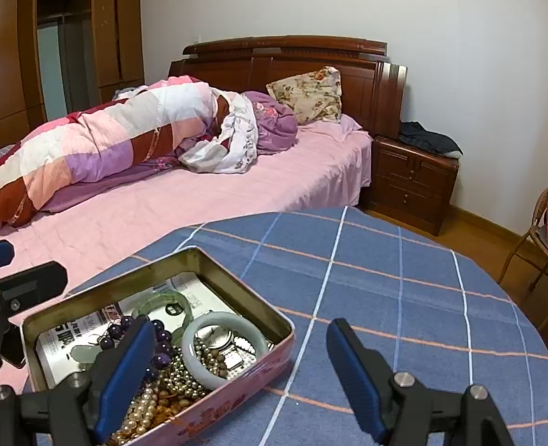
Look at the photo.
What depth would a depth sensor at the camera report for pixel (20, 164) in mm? 611 millimeters.
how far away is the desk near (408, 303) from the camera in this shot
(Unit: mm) 289 millimeters.
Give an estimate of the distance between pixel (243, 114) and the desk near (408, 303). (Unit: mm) 1018 millimeters.
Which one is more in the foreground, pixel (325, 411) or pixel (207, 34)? Pixel (325, 411).
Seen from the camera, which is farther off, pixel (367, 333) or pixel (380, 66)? Pixel (380, 66).
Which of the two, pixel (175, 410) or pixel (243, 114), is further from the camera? Pixel (243, 114).
